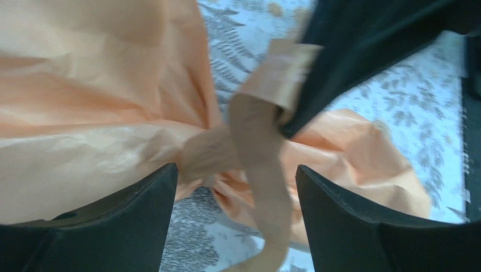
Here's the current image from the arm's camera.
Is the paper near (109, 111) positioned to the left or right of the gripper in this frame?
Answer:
left
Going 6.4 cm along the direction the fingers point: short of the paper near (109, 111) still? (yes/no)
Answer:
no
